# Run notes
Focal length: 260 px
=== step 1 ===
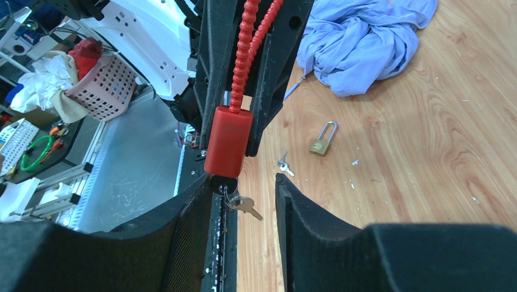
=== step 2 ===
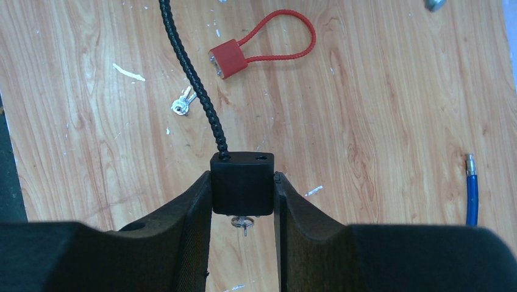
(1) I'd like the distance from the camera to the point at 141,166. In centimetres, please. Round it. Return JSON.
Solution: {"result_cm": 27}
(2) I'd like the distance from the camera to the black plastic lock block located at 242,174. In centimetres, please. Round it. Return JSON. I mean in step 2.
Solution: {"result_cm": 13}
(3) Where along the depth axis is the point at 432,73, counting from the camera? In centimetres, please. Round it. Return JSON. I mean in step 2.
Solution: {"result_cm": 39}
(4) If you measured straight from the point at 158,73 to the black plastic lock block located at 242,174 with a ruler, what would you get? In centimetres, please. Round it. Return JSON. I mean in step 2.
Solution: {"result_cm": 20}
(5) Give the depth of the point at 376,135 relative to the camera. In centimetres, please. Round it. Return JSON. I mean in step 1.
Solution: {"result_cm": 45}
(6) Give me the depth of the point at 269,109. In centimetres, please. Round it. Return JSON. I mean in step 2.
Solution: {"result_cm": 31}
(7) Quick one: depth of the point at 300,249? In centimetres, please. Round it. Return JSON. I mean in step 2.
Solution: {"result_cm": 6}
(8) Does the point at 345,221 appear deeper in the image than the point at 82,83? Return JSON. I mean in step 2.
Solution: {"result": true}
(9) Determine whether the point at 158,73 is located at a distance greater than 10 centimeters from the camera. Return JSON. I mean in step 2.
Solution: {"result": true}
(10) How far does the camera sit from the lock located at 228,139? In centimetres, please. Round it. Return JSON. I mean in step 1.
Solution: {"result_cm": 12}
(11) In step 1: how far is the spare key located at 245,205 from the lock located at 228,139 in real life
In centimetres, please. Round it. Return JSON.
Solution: {"result_cm": 4}
